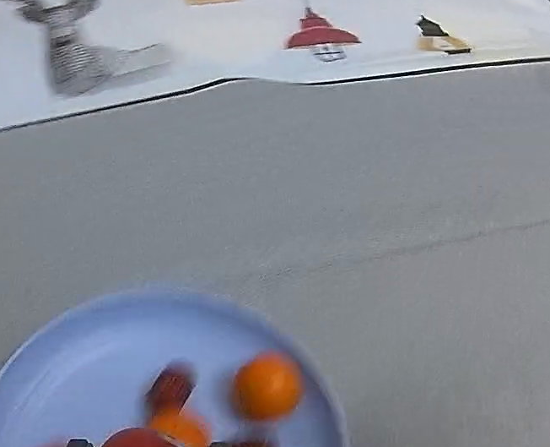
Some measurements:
The depth of the grey cover at (424, 213) exceeds that of the spot at (368, 428) by 13 cm.
The segment joining the light-blue plate at (87, 348) and the grey cover at (424, 213) has a length of 27 cm.
The distance between the lens and the light-blue plate at (87, 348) is 35 cm.
The depth of the spot at (195, 438) is 30 cm.
The spot at (127, 391) is at a depth of 34 cm.
The spot at (93, 5) and the spot at (475, 33) are 41 cm apart.
The camera sees the spot at (466, 27) at a depth of 67 cm.
